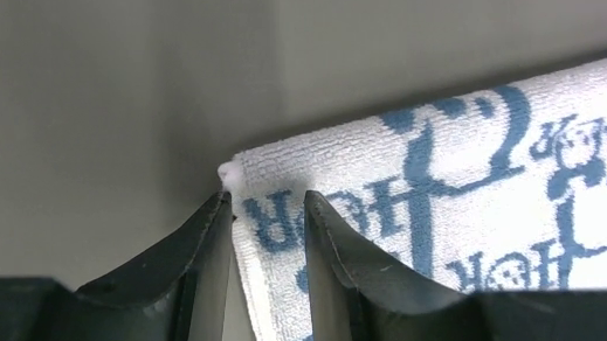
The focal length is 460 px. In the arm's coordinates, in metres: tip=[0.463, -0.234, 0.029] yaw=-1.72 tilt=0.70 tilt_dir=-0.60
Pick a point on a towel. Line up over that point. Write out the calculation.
Towel: at (495, 189)
Where the gripper would land: (266, 203)
Gap right in the picture ≈ 0.096 m
Gap up in the picture ≈ -0.007 m, ignoring height (the point only appears above the landing spot because of the viewpoint)
Picture right, in the arm's axes = (cos(yaw), sin(yaw)) = (cos(-1.72), sin(-1.72)) = (-0.149, -0.989)
Picture up, in the arm's axes = (-sin(yaw), cos(yaw)) = (0.989, -0.149)
Move = gap right × picture right + gap up × picture up = 0.096 × (-0.149, -0.989) + (-0.007) × (0.989, -0.149) = (-0.021, -0.094) m
Target = tip + move = (0.463, -0.234) + (-0.021, -0.094) = (0.442, -0.328) m
Length of the move = √((-0.021)² + (-0.094)²) = 0.096 m
Lined up to begin with (within 0.02 m)? 0.096 ≥ 0.02, so no
